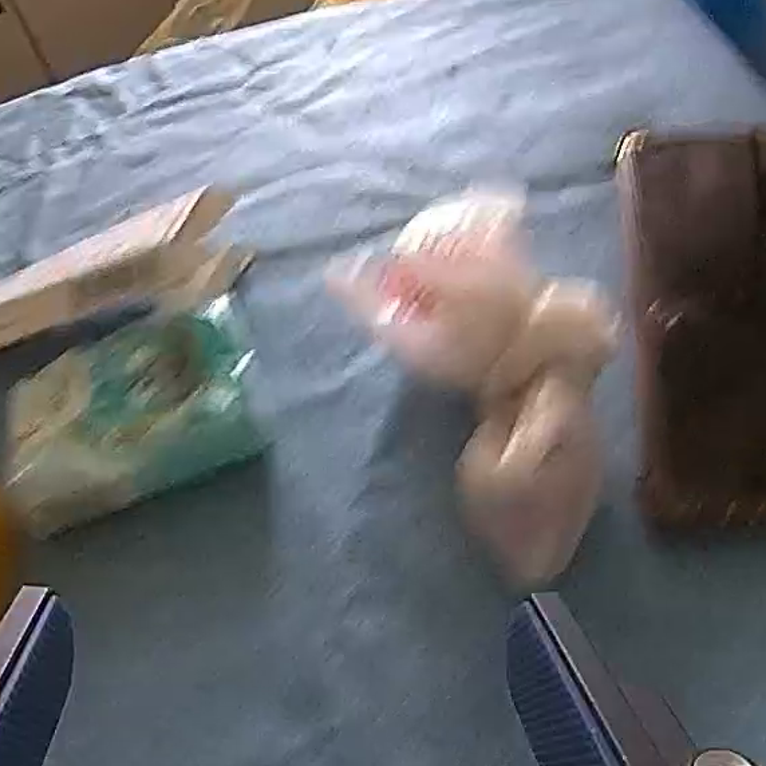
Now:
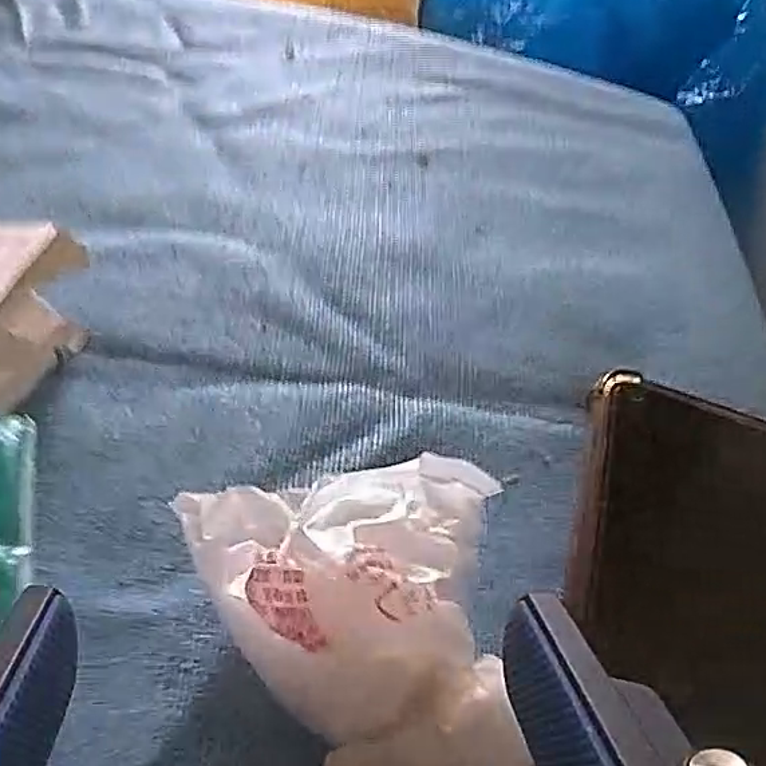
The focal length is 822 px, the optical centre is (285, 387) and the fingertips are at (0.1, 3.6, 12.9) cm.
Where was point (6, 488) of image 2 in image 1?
[227, 331]
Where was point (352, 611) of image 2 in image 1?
[453, 275]
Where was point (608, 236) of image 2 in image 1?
[608, 64]
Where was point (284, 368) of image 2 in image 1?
[394, 222]
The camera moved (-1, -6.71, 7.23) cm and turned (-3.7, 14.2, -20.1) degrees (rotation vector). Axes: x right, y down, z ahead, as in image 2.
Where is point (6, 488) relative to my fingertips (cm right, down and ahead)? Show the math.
Same point in image 1: (227, 331)
Lens distortion: small
Corrected for the turn = (227, 331) rotated by (3.7, -14.2, 20.1) degrees = (52, 220)
Disparity in y = 220 - 488 = -268 px
Pixels from centre = 220 - 387 = -167 px
Depth = (focal length * move down - pixels from centre * move ahead) / disparity = (822 * (-6.71) - (-167) * 7.23) / (-268) = (-5515.62 - (-1207.41)) / (-268) = -4308.21 / (-268) = 16.1 cm
Right of the camera ≈ -5.7 cm
Down from the camera ≈ 2.1 cm
Offset = (right, down, depth) - fingertips = (-5.7, 2.1, 16.1) - (0.1, 3.6, 12.9) = (-5.8, -1.5, 3.2) cm
Is that point where the fingertips would close? no
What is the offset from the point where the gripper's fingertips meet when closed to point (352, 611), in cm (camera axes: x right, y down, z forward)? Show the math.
Same point in image 1: (453, 275)
Lens distortion: small
Corrected for the turn = (453, 275) rotated by (3.7, -14.2, 20.1) degrees = (288, 253)
Disparity in y = 253 - 611 = -358 px
Pixels from centre = 253 - 387 = -134 px
Depth = (focal length * move down - pixels from centre * move ahead) / disparity = (822 * (-6.71) - (-134) * 7.23) / (-358) = (-5515.62 - (-968.82)) / (-358) = -4546.8 / (-358) = 12.7 cm
Right of the camera ≈ 1.1 cm
Down from the camera ≈ 3.6 cm
Offset = (right, down, depth) - fingertips = (1.1, 3.6, 12.7) - (0.1, 3.6, 12.9) = (1.0, 0.0, -0.2) cm
Is that point where the fingertips would close? yes
